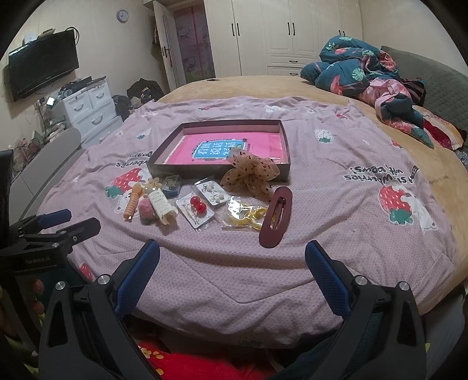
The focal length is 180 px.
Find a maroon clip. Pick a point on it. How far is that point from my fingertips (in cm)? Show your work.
Where the fingertips would meet: at (234, 241), depth: about 12.9 cm
Maroon clip: at (275, 216), depth: about 25.6 cm
Forward = object depth - fingertip depth = 25.6 - 12.9 = 12.7 cm
Right of the fingertips: about 6.2 cm
Down from the fingertips: about -0.1 cm
Straight-line distance = sqrt(forward^2 + right^2 + down^2) = sqrt(12.7^2 + 6.2^2 + (-0.1)^2) = 14.1 cm
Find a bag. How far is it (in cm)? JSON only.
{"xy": [244, 218], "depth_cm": 26.4}
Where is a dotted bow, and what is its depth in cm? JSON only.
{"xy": [250, 172], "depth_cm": 30.5}
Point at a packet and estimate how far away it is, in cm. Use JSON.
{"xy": [198, 205], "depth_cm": 28.5}
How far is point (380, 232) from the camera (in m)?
0.211
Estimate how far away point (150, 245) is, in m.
0.101
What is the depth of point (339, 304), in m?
0.061
